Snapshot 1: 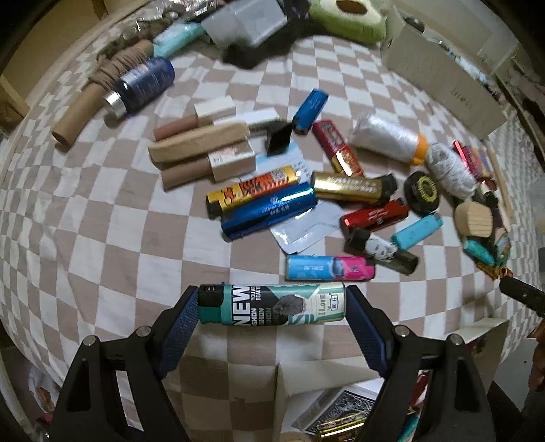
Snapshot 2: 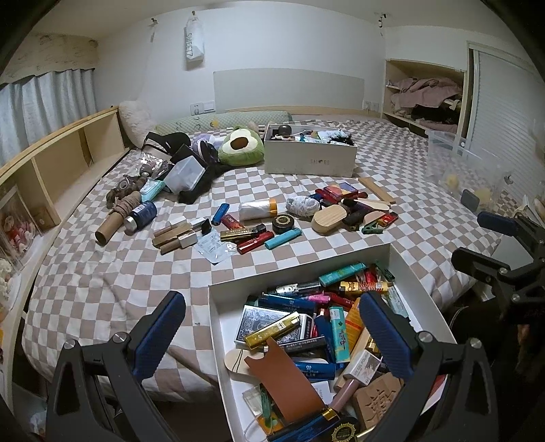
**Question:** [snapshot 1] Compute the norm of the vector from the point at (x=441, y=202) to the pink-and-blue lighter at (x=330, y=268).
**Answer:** Approximately 23.5 cm.

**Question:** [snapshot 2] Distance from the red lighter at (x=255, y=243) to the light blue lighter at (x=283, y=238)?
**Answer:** Approximately 5.7 cm.

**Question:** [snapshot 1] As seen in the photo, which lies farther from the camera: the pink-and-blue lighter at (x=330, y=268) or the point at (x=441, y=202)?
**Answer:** The point at (x=441, y=202).

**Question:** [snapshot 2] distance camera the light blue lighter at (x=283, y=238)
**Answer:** Approximately 42.2 cm.

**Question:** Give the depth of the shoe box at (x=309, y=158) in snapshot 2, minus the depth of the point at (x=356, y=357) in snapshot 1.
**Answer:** 45.7 cm.

